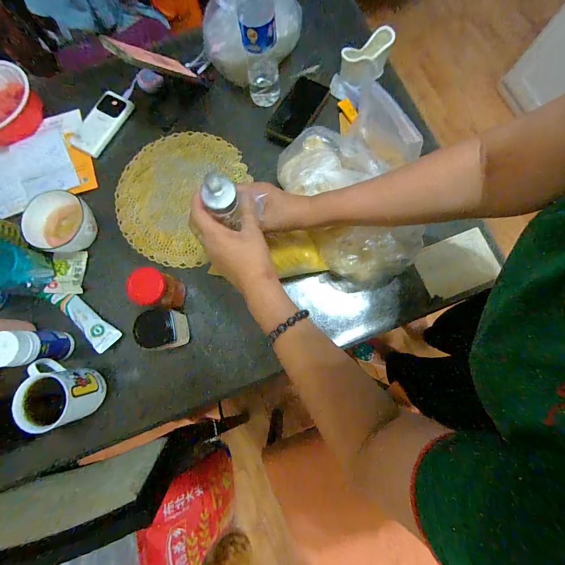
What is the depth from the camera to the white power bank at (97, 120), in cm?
60.6
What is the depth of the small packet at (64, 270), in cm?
53.5
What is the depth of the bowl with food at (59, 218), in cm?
53.2
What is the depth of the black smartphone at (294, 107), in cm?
59.5
